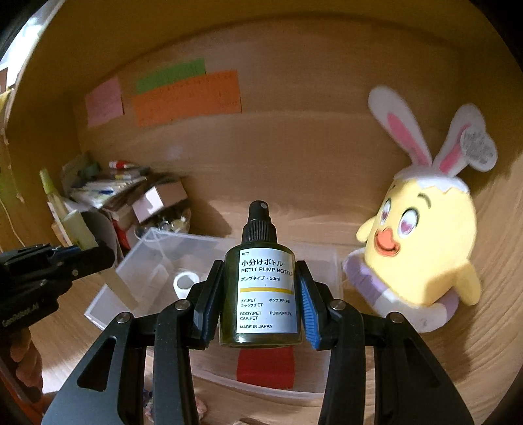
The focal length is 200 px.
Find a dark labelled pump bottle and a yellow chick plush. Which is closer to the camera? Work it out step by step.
Dark labelled pump bottle: at (260, 314), depth ≈ 7.8 cm
Yellow chick plush: at (420, 238), depth ≈ 14.0 cm
Compare the depths: 7.8 < 14.0
Closer: dark labelled pump bottle
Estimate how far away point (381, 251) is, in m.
0.183
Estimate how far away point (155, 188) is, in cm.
27.8
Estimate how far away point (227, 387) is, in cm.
15.5
